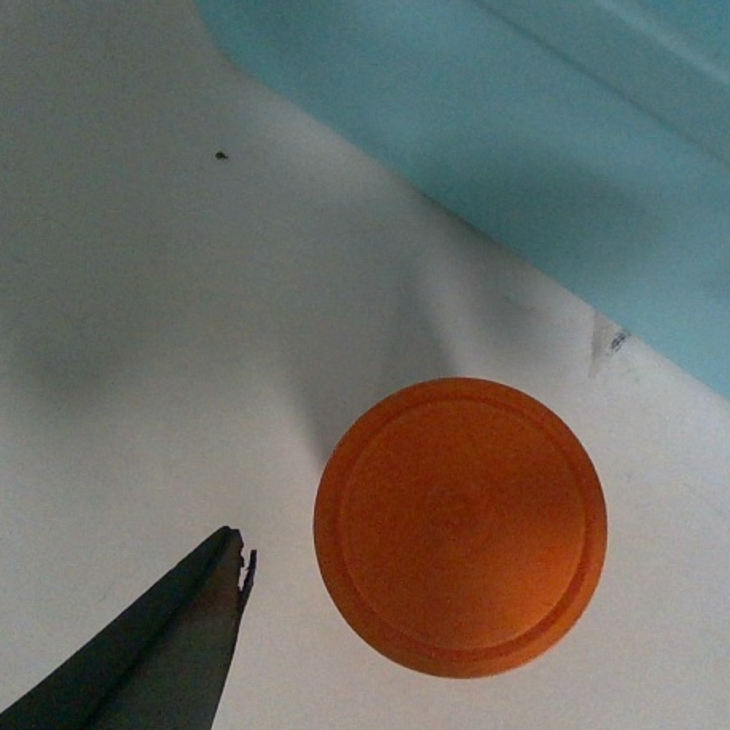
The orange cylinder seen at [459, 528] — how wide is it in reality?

0.046 meters.

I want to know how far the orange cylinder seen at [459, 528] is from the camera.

0.099 meters.

